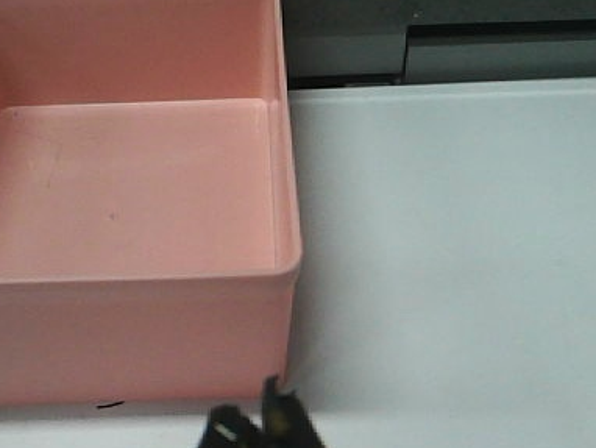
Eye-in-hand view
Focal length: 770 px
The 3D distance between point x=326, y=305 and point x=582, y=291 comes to 153 millimetres.
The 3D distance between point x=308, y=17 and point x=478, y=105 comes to 152 millimetres.
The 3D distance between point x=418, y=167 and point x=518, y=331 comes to 161 millimetres.
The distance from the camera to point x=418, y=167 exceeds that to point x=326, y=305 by 106 millimetres.
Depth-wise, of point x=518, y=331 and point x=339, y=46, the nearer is point x=518, y=331.
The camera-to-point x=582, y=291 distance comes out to 474 millimetres.
